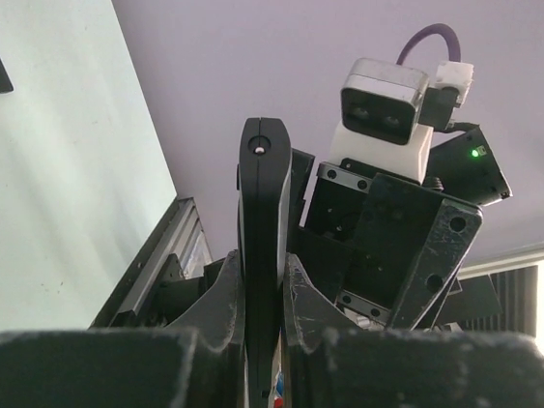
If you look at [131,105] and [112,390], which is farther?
[131,105]

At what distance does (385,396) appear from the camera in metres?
0.036

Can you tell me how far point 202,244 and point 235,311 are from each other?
72.8cm

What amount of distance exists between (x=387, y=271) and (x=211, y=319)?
0.549 ft

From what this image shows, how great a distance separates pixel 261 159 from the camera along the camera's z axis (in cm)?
9.6

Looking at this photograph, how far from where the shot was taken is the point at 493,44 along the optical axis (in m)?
0.670

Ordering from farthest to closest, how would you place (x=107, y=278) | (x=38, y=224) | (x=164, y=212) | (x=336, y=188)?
1. (x=164, y=212)
2. (x=107, y=278)
3. (x=38, y=224)
4. (x=336, y=188)

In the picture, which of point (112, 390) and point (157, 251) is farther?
point (157, 251)

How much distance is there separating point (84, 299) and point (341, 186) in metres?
0.288

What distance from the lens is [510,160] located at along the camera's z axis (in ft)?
2.465

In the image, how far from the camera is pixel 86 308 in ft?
1.221

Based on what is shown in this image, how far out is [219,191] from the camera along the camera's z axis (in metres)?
0.800

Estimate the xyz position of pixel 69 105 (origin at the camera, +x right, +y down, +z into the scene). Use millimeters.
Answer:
(-226, -109, 416)

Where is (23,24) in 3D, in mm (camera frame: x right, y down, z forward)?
(-243, -176, 364)

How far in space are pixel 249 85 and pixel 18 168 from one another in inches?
18.62

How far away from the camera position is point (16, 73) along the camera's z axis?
0.340 meters

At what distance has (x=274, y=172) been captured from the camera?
93 mm
